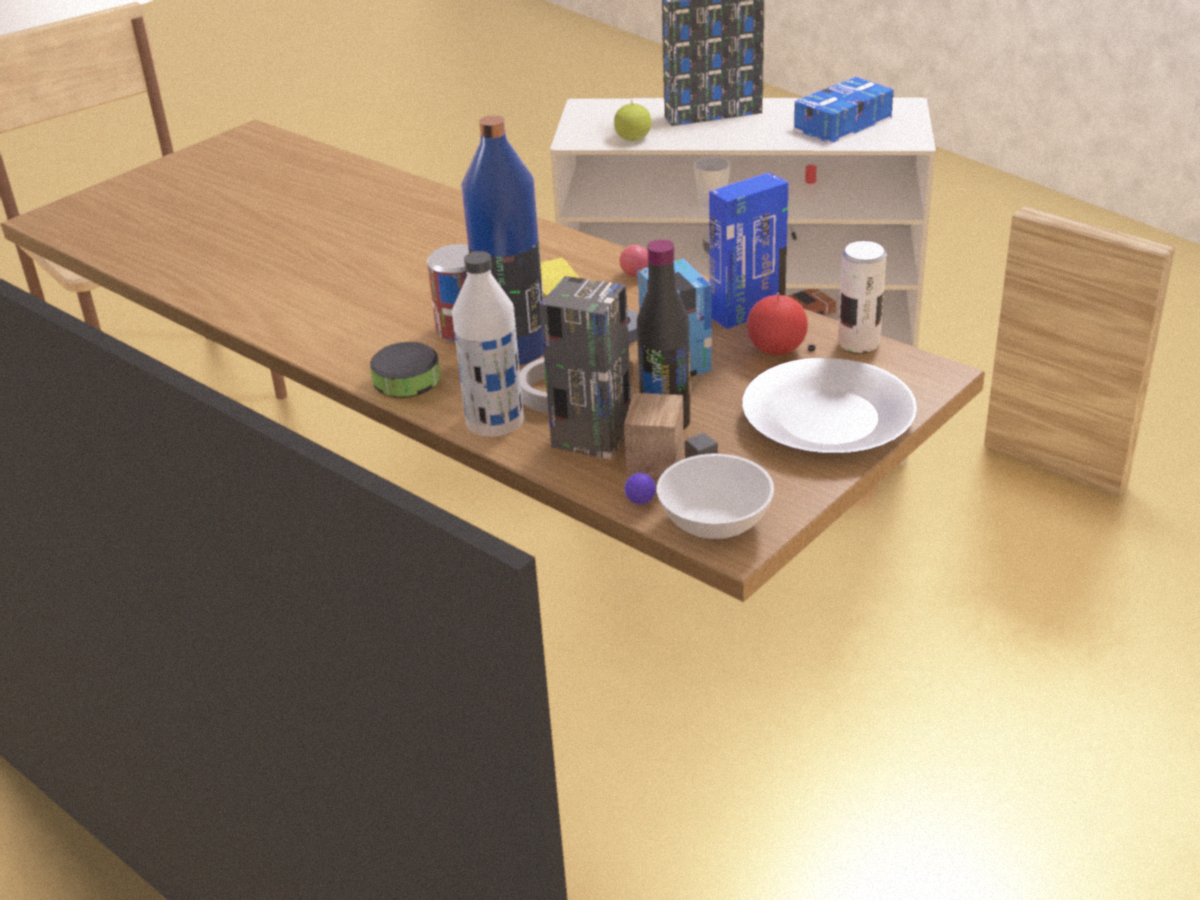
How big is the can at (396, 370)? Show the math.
Real size ≈ 8.3 cm
Endpoints: (371, 370), (439, 370)
Size in pixels = 439 − 371 = 68 px
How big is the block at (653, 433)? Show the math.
Real size ≈ 9.2 cm
Endpoints: (653, 394), (653, 476)
Size in pixels = 476 − 394 = 82 px
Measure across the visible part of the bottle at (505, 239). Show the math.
Real size ≈ 8.5 cm
Endpoints: (468, 244), (538, 236)
Size in pixels = √((538 − 468)² + (244 − 236)²) = 70 px
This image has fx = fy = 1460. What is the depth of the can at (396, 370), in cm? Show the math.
Distance from the camera = focal length × real size ÷ size in pixels = 1460 × 8.3 ÷ 68 = 178.2 cm
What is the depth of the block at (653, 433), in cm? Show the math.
Distance from the camera = focal length × real size ÷ size in pixels = 1460 × 9.2 ÷ 82 = 163.8 cm
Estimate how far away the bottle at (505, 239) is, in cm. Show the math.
Distance from the camera = focal length × real size ÷ size in pixels = 1460 × 8.5 ÷ 70 = 177.3 cm
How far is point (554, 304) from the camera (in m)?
1.584
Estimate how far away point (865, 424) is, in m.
1.699
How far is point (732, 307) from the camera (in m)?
1.886
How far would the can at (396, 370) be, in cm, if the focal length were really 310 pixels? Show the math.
Distance from the camera = focal length × real size ÷ size in pixels = 310 × 8.3 ÷ 68 = 37.8 cm
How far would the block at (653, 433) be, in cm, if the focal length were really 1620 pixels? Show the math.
Distance from the camera = focal length × real size ÷ size in pixels = 1620 × 9.2 ÷ 82 = 181.8 cm
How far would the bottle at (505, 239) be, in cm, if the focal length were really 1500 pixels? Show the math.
Distance from the camera = focal length × real size ÷ size in pixels = 1500 × 8.5 ÷ 70 = 182.1 cm
